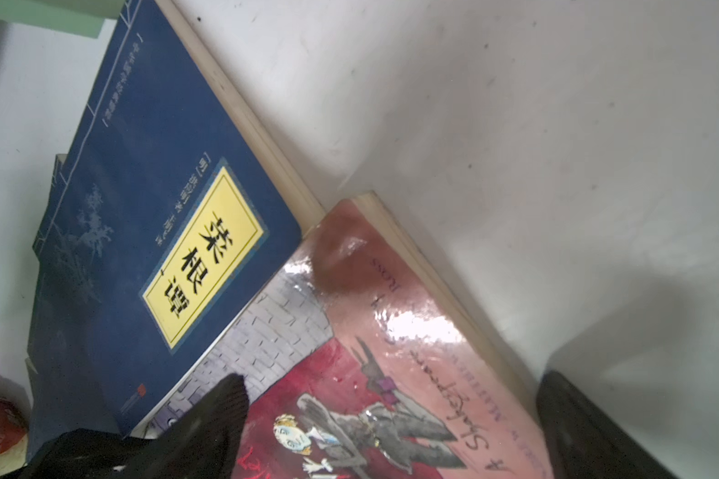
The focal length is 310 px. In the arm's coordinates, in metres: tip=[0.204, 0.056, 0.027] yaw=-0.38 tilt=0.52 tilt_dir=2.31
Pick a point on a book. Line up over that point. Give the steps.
Book: at (386, 406)
Where the gripper would land: (408, 366)
Offset right in the image: about -0.008 m
Offset up in the image: about -0.019 m
Image right, in the arm's axes = (cos(yaw), sin(yaw)) = (cos(-0.38), sin(-0.38)) = (0.929, -0.371)
Image up, in the arm's axes = (-sin(yaw), cos(yaw)) = (0.371, 0.929)
Move = offset right * image right + offset up * image up = -0.008 * (0.929, -0.371) + (-0.019) * (0.371, 0.929) = (-0.014, -0.015) m
New position = tip + move = (0.204, 0.056) + (-0.014, -0.015) = (0.190, 0.041) m
Length of the move = sqrt((-0.014)^2 + (-0.015)^2) = 0.021 m
Lined up before moving (within 0.02 m)? 0.021 >= 0.02, so no
